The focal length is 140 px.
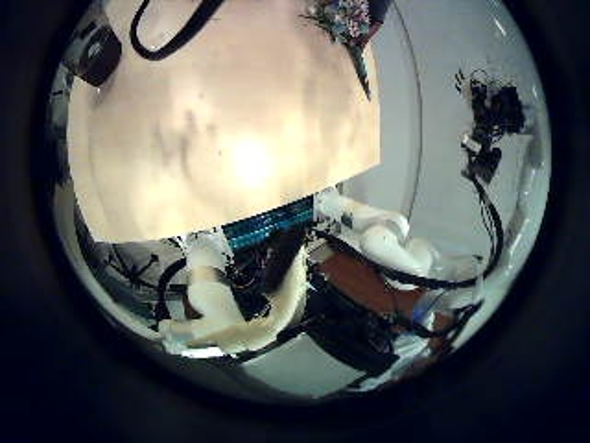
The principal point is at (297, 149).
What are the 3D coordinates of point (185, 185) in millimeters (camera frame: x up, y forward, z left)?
(-76, 242, 239)

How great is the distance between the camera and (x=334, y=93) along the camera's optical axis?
1.502 feet

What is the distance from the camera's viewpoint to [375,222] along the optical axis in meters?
0.32

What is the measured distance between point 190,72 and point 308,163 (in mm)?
385

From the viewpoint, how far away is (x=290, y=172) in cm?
38.6

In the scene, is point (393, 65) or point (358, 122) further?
point (393, 65)

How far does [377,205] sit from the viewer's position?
3.890 ft

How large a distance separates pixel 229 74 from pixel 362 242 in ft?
1.65

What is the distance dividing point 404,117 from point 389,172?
1.565 ft

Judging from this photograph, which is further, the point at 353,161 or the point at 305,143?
the point at 353,161

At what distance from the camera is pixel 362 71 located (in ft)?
1.66

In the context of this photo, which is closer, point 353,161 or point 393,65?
point 353,161

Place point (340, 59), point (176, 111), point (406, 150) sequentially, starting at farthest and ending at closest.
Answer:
point (406, 150), point (340, 59), point (176, 111)

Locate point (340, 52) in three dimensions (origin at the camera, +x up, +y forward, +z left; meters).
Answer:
(0.380, 0.462, -0.168)

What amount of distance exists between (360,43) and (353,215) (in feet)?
2.06

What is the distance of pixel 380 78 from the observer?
97.4 centimetres

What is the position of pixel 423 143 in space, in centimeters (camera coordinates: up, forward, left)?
(4.9, 78.5, -91.2)

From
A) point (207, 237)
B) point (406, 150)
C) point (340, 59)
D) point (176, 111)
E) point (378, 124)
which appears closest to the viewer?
point (176, 111)

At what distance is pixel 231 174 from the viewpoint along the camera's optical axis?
29.8 centimetres

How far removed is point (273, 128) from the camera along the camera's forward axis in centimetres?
34.8

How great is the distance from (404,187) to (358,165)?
760 mm

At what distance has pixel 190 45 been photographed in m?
0.21

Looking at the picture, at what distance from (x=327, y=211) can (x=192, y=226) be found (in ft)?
1.41
